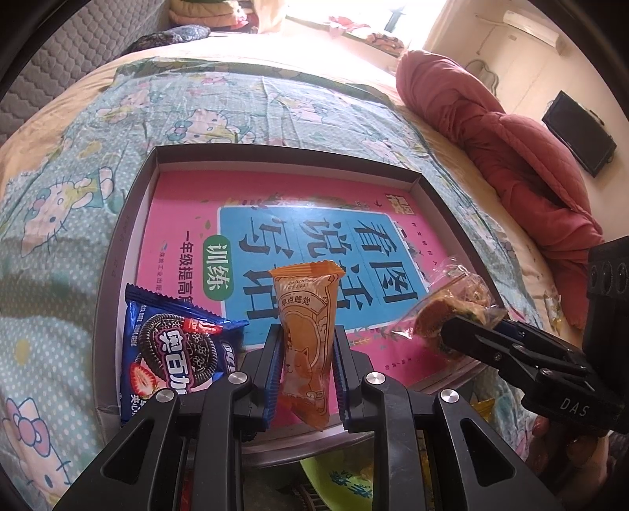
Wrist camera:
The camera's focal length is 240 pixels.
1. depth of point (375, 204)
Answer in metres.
approximately 0.244 metres
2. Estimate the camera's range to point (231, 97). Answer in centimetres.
approximately 30.0 centimetres
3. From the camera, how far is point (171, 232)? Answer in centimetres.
approximately 15.3 centimetres
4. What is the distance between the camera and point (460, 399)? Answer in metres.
approximately 0.061 metres
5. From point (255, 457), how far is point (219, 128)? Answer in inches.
approximately 12.3 inches
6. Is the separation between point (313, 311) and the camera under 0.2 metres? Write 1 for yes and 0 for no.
1
